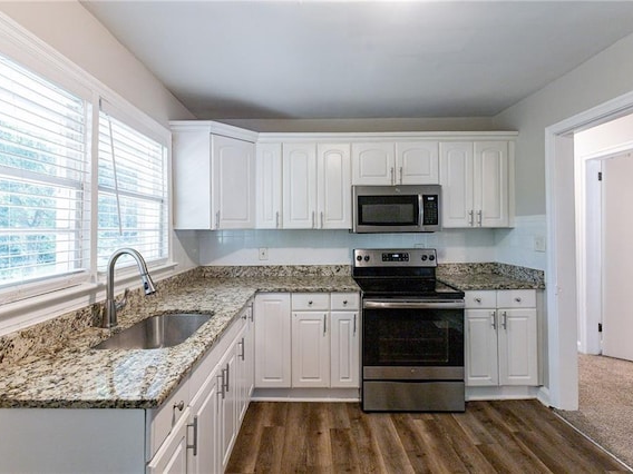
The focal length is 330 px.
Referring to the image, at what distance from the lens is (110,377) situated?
1.09 meters

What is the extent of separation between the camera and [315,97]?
107 inches

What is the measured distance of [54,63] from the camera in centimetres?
143

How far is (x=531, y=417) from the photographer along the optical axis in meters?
2.33

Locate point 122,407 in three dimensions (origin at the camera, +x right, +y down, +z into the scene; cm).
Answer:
(-54, 48, 96)

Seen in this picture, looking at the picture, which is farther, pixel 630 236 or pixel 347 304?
pixel 630 236

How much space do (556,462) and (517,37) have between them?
96.9 inches

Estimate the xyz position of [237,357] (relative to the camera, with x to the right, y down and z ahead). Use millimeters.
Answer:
(-487, 757, 2104)

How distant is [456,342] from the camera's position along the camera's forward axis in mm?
2434

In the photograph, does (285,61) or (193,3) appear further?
(285,61)

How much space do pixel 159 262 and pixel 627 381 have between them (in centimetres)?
399

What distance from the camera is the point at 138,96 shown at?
2.17m

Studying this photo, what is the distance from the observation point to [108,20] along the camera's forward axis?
5.77 feet

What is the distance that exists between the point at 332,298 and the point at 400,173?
1.25m

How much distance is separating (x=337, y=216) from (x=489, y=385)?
6.05 ft

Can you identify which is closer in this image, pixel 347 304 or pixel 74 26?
pixel 74 26

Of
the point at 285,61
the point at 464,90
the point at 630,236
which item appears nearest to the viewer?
the point at 285,61

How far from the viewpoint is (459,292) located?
2.43 meters

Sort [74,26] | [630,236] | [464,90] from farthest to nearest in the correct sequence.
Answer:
[630,236]
[464,90]
[74,26]

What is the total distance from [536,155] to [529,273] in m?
0.96

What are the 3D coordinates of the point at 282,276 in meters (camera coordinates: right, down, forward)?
(-0.32, 0.38, 3.18)

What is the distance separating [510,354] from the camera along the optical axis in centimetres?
256

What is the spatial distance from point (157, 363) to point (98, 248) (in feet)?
2.81
